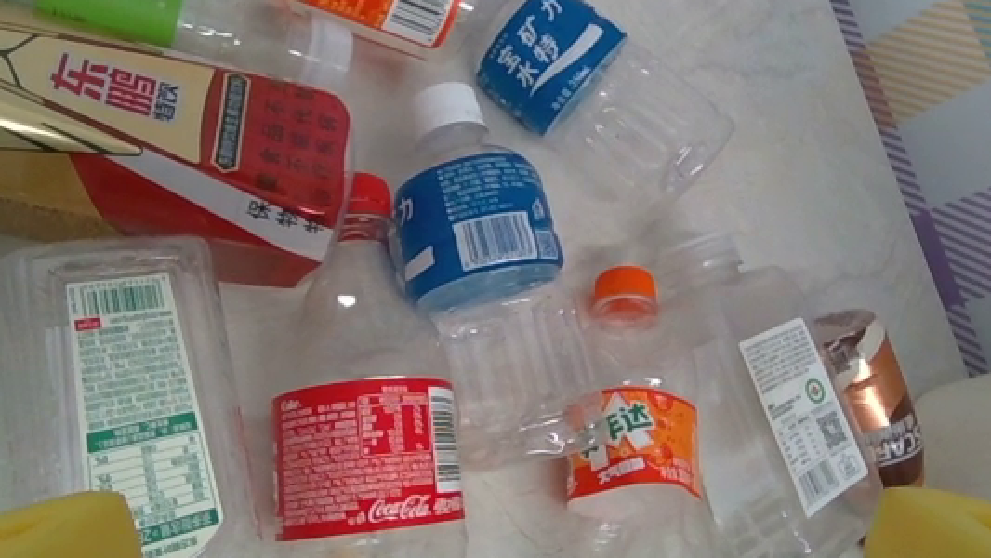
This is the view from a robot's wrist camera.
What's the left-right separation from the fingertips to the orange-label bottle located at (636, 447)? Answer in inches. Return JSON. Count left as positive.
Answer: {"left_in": -2.2}
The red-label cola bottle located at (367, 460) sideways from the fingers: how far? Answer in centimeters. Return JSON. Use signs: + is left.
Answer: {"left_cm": 3.9}
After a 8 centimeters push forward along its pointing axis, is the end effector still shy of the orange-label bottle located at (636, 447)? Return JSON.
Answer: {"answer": true}
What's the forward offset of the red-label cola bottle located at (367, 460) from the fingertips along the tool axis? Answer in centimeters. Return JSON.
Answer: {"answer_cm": 10.2}
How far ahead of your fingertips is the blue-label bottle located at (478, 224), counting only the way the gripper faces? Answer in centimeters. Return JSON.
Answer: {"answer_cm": 18.4}
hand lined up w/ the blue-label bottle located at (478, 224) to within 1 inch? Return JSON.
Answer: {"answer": false}
